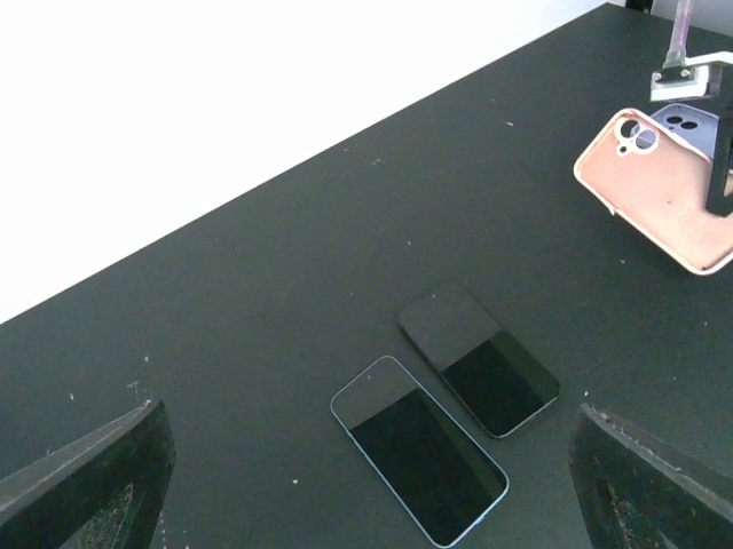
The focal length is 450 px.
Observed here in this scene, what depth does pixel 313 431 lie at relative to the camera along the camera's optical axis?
382mm

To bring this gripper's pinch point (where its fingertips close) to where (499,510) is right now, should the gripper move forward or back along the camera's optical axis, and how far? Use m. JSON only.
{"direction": "forward", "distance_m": 0.219}

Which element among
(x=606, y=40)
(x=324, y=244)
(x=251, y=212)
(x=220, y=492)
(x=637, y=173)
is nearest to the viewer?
(x=220, y=492)

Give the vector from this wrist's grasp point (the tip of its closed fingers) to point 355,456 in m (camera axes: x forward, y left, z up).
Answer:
(0.265, 0.010, -0.111)

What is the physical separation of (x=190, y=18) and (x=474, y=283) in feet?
1.311

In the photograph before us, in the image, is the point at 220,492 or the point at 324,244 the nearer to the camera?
the point at 220,492

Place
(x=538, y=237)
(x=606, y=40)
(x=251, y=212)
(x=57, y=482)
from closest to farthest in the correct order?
(x=57, y=482) < (x=538, y=237) < (x=251, y=212) < (x=606, y=40)

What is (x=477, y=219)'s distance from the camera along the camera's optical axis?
48.8cm

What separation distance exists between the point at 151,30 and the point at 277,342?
13.54 inches

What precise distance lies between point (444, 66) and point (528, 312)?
1.361ft

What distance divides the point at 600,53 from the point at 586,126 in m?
0.171

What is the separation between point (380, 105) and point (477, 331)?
384 mm

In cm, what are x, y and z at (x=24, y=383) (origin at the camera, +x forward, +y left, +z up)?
(49.5, 38.2, -11.8)

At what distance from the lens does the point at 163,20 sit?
45.4 centimetres

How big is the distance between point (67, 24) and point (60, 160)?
0.464 feet

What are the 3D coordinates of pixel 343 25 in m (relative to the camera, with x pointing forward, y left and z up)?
(0.542, 0.030, 0.306)

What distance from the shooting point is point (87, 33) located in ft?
1.418

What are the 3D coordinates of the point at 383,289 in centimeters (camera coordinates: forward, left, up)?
(45.8, -1.5, -1.3)

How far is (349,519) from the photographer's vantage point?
0.333 meters

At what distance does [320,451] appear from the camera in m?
0.370

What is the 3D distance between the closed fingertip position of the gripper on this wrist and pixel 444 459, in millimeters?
273

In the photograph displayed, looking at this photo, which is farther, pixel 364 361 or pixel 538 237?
pixel 538 237

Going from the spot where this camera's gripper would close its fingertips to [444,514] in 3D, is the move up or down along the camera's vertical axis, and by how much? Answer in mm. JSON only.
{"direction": "down", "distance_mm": 136}

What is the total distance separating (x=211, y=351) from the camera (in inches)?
18.18

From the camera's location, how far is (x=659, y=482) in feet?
0.218

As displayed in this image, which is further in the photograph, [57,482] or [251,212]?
[251,212]

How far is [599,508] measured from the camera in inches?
3.28
